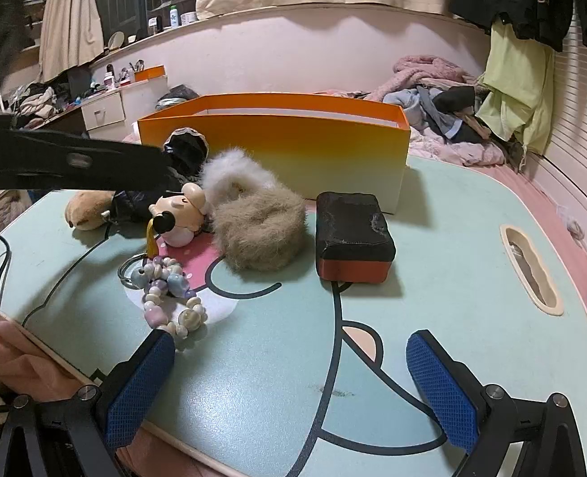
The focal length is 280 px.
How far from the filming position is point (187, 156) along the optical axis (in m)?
0.173

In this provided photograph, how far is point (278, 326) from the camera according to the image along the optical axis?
123 mm

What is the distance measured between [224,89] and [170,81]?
36.6 cm

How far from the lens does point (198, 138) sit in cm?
17.7

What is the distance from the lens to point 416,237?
0.178m

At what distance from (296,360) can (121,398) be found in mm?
71

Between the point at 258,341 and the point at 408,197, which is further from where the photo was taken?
the point at 408,197

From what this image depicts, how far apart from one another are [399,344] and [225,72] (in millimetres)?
1593

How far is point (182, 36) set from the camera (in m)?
1.186

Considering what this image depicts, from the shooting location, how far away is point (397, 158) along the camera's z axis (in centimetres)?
17.7

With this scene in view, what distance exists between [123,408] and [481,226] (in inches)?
10.05

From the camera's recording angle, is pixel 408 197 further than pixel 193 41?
No

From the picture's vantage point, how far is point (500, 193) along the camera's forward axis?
0.824 ft

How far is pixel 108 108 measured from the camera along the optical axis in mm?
1107

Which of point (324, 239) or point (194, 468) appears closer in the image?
point (194, 468)

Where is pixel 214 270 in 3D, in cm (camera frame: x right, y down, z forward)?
(-4.5, 1.8, 15.3)

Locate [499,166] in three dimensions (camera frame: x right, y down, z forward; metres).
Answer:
(0.750, -0.275, 0.780)
